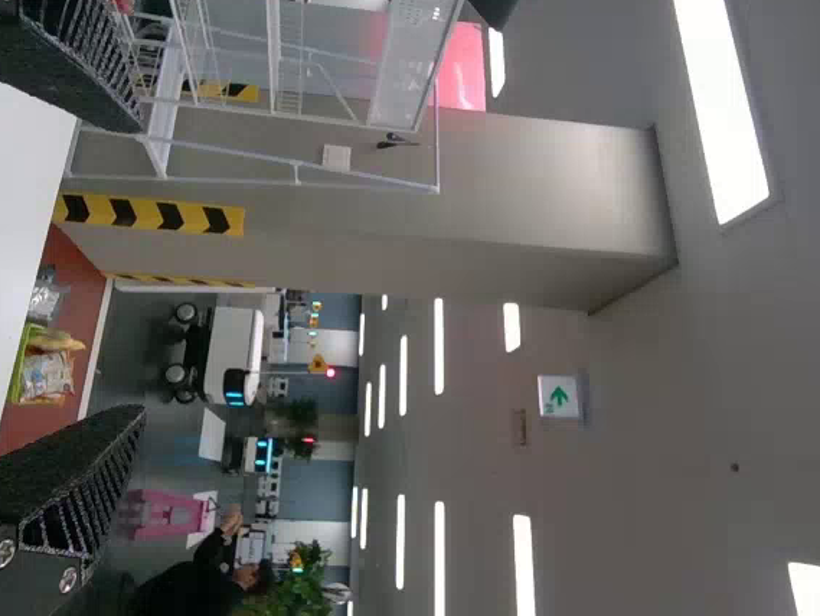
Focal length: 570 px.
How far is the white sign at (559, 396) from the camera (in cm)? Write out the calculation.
Physical size ≈ 23.2 cm
Endpoints: (559, 375), (559, 417)
Apparent size = 417 − 375 = 42 px
Depth = focal length × physical size ÷ apparent size = 570 × 23.2 ÷ 42 = 314.9 cm
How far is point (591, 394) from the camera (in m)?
3.195
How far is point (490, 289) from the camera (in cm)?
296.0
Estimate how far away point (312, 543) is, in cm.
873.7
